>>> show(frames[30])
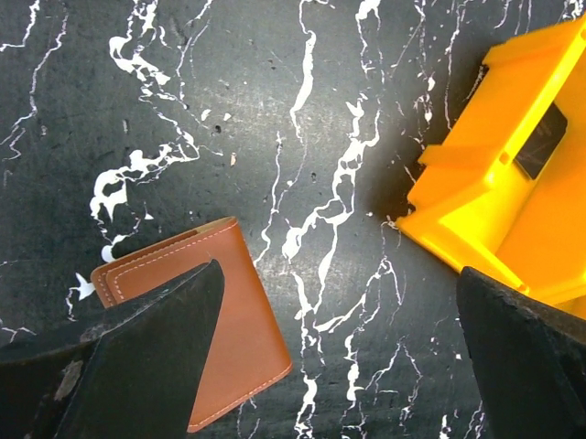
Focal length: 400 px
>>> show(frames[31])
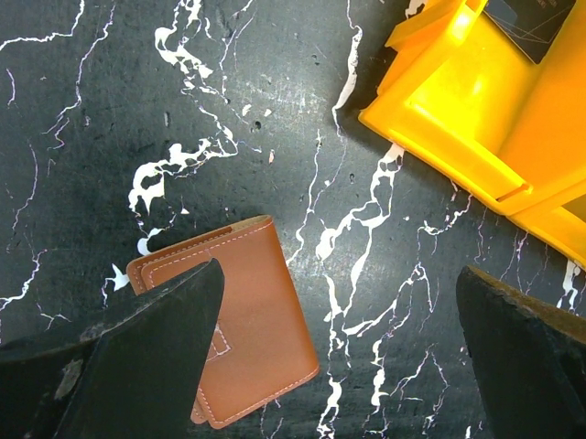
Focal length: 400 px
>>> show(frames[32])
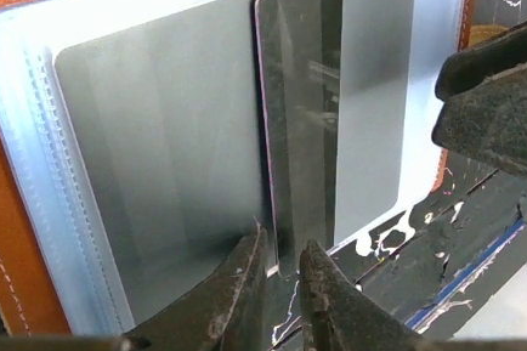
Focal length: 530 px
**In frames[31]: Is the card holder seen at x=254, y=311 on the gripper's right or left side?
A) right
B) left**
B

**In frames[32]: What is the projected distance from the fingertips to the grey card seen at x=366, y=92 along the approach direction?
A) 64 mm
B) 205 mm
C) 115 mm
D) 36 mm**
D

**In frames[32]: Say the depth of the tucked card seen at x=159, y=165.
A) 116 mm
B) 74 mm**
A

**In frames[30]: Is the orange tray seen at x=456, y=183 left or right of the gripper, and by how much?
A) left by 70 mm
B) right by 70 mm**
B

